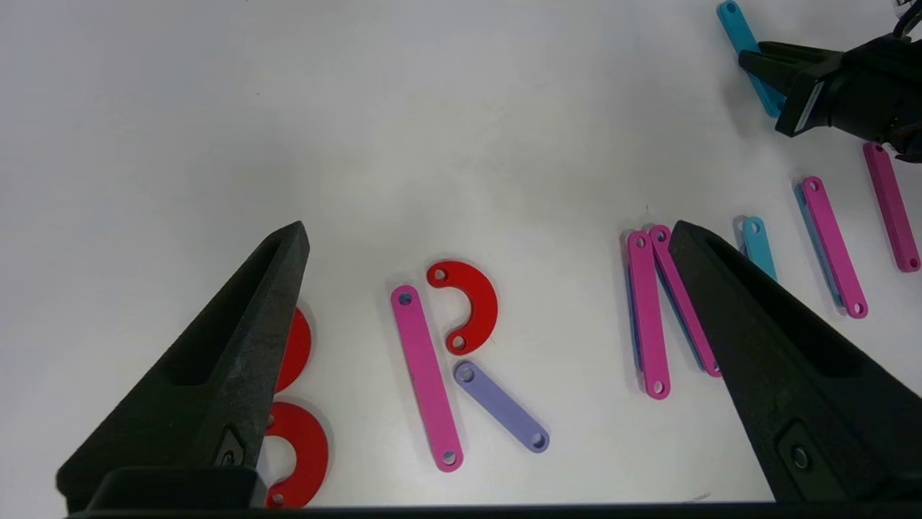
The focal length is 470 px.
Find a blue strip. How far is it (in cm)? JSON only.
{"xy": [735, 24], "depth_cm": 42.3}
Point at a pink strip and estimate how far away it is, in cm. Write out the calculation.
Pixel: (405, 296)
Endpoints: (401, 286), (451, 471)
Apparent size = √((451 - 401)² + (471 - 286)²) = 192 px
Real size ≈ 13.1 cm
Distance from the camera = focal length · real size / apparent size = 470 · 13.1 / 192 = 32.1 cm
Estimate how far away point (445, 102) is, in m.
0.363
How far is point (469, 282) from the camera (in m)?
0.343
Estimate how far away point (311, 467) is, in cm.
30.3
